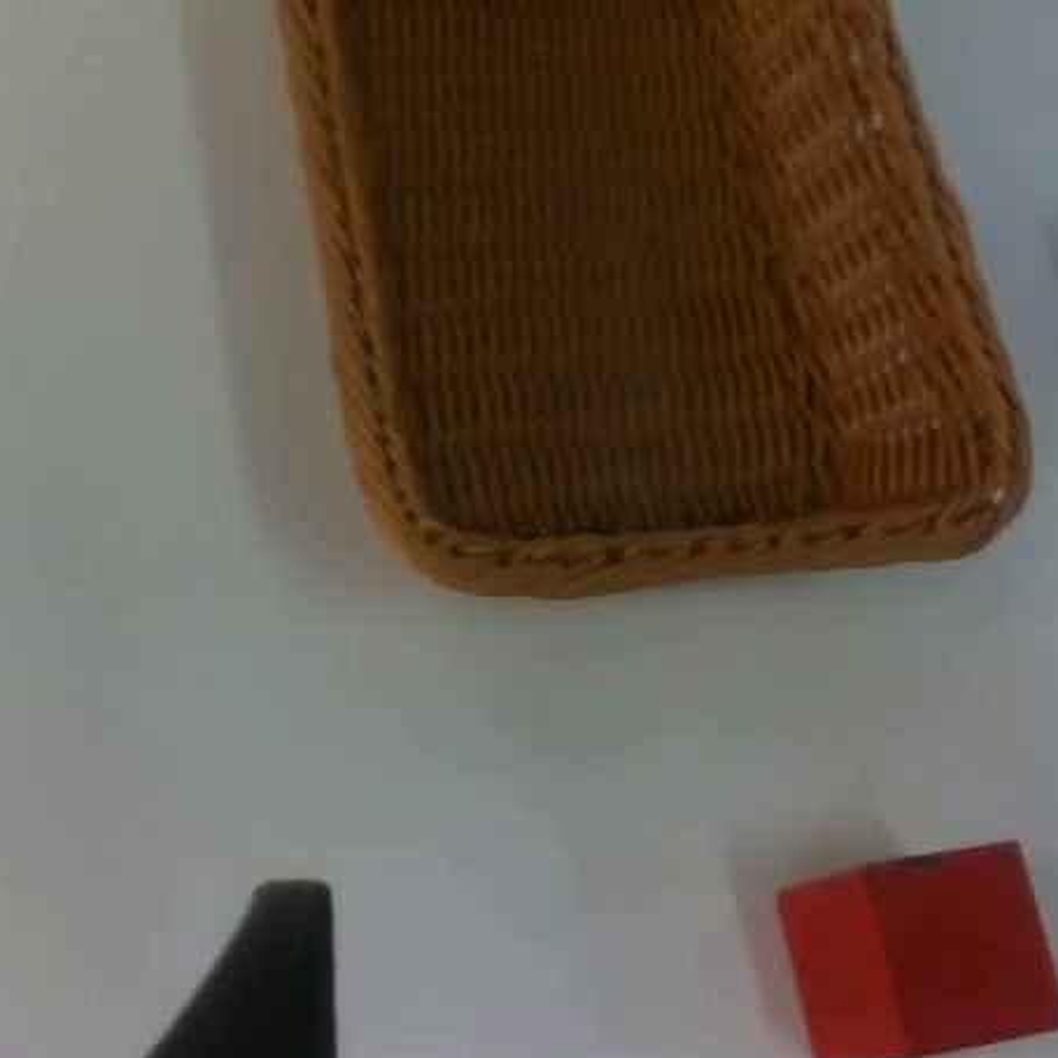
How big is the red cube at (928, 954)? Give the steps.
Real span: about 6.6 cm
Edge pixels: (799, 982), (1043, 931)
Span in the image = sqrt((1043 - 799)^2 + (982 - 931)^2) = 249 px
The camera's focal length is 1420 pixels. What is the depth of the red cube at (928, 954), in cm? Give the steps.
Distance = focal length * real span / span in the image = 1420 * 6.6 / 249 = 37.6 cm
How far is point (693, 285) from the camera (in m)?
0.477
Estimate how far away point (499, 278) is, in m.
0.464
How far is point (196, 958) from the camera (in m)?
0.382
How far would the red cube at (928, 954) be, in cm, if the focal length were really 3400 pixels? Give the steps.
Distance = focal length * real span / span in the image = 3400 * 6.6 / 249 = 90.1 cm
